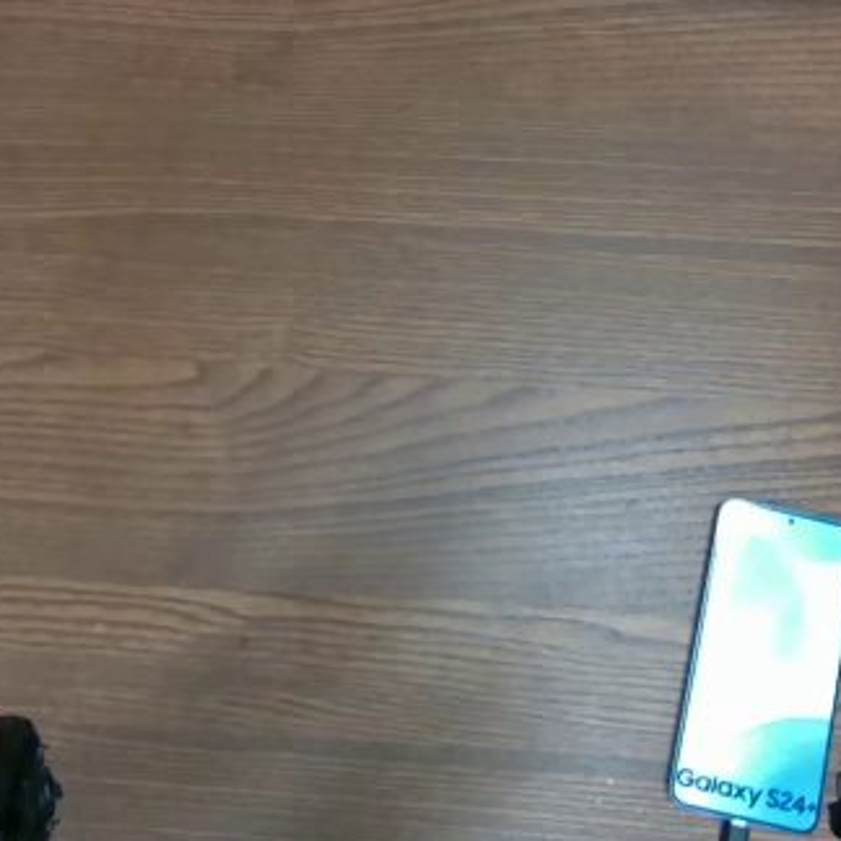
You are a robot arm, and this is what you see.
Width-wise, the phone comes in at eight centimetres.
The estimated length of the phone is sixteen centimetres.
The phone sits forty-three centimetres from the camera.
